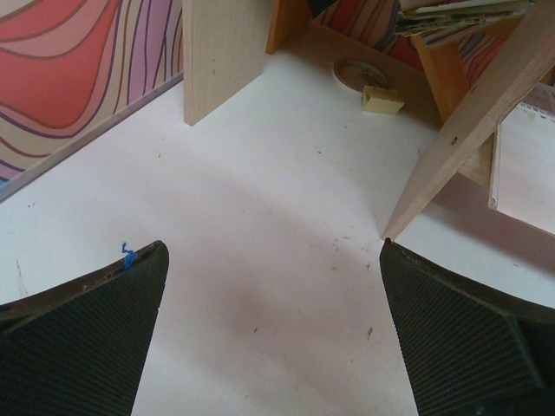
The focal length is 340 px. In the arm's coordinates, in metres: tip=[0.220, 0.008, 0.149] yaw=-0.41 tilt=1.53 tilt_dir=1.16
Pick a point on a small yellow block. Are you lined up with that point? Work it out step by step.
Small yellow block: pixel (378, 100)
Spot straight below the gripper: (237, 341)
Gap right in the picture ≈ 0.164 m
Gap up in the picture ≈ 0.317 m
Picture right, in the arm's axes = (cos(yaw), sin(yaw)) = (cos(-0.41), sin(-0.41)) = (0.917, -0.399)
Picture up, in the arm's axes = (-sin(yaw), cos(yaw)) = (0.399, 0.917)
Move = gap right · picture right + gap up · picture up = 0.164 · (0.917, -0.399) + 0.317 · (0.399, 0.917) = (0.277, 0.225) m
Goal = tip + move = (0.220, 0.008) + (0.277, 0.225) = (0.497, 0.233) m
Distance to move = √(0.277² + 0.225²) = 0.357 m
Lined up (within 0.02 m)? 0.357 ≥ 0.02, so no
